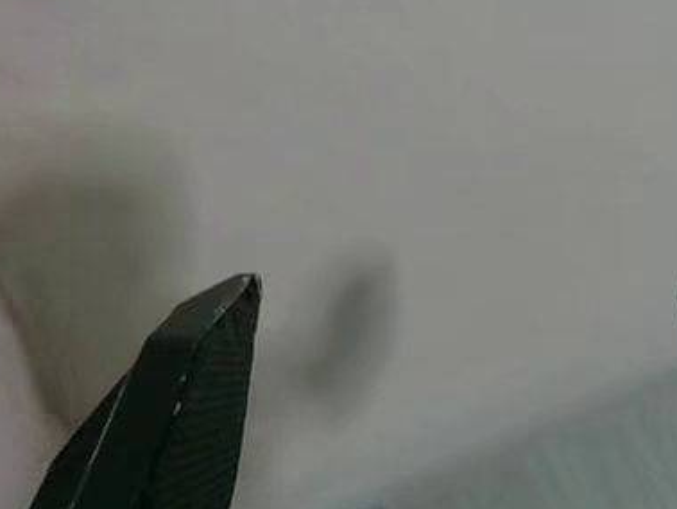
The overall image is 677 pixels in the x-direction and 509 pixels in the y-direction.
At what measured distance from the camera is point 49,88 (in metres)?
0.247

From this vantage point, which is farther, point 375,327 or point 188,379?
point 375,327

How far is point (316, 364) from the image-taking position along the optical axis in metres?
0.239

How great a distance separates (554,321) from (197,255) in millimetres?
120

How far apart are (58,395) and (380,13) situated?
0.161 metres

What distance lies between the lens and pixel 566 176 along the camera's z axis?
0.790 ft

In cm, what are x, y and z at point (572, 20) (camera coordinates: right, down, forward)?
(8.3, -8.3, 24.5)

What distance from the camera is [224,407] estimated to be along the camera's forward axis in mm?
94

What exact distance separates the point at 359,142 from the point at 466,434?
0.339 ft

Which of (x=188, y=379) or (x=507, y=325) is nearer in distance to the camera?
(x=188, y=379)

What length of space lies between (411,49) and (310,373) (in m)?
0.114

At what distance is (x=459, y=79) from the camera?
243mm

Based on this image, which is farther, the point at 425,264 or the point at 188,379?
the point at 425,264

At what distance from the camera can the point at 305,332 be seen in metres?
0.239

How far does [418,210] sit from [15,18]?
0.150m

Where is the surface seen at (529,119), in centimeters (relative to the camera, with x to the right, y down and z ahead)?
(6.6, -4.7, 24.2)

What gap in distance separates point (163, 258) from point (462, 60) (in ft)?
0.393

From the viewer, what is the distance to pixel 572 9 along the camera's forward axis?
9.64 inches

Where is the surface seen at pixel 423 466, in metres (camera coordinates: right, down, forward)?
(0.028, 0.069, 0.241)

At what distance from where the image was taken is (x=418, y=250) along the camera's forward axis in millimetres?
240

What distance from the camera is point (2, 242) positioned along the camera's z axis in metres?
0.242
